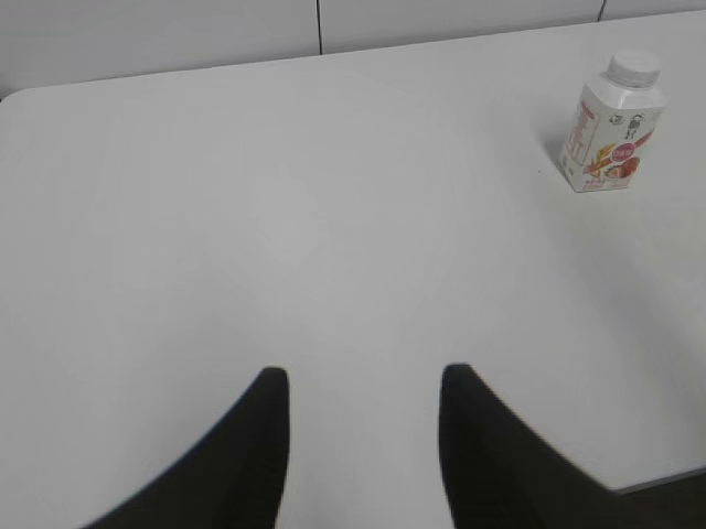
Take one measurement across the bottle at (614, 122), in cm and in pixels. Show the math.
True size ≈ 5.9 cm
Edge pixels: (579, 107), (649, 138)
Apparent size = √((649 - 579)² + (138 - 107)²) = 77 px
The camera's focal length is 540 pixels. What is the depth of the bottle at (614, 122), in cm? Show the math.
Distance from the camera = focal length × true size / apparent size = 540 × 5.9 / 77 = 41.4 cm
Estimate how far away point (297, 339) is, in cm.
37.6
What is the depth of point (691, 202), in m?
0.457
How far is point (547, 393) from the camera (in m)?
0.343
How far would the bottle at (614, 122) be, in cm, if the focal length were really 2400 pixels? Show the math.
Distance from the camera = focal length × true size / apparent size = 2400 × 5.9 / 77 = 183.9 cm
